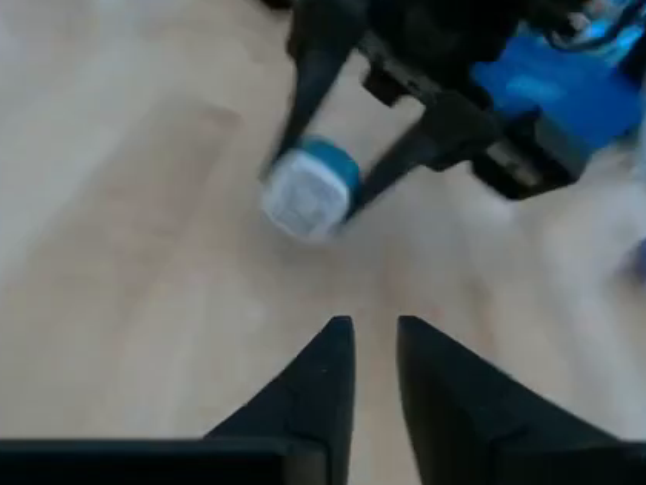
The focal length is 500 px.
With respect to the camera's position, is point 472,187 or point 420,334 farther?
point 472,187

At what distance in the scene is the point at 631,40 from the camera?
0.538 m

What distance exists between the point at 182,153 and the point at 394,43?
12.1 cm

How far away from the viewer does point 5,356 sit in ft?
0.492

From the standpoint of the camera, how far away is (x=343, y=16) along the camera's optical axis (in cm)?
19.6

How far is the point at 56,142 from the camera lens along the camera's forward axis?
23.5 cm

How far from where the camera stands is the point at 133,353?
165 mm

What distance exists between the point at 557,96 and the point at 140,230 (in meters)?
0.388

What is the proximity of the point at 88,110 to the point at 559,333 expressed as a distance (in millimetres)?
270

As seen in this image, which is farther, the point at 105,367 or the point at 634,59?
the point at 634,59

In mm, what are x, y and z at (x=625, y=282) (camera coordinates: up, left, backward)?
(-25, -191, -312)

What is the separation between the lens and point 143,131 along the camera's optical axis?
265 millimetres

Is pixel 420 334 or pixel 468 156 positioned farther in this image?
pixel 468 156

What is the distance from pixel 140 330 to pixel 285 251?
77 mm

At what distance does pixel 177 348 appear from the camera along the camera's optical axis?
172 mm

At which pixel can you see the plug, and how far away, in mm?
(309, 190), 188 mm

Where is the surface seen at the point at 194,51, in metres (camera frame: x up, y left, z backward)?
(0.138, 0.093, -0.362)

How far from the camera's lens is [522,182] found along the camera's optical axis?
0.243 meters
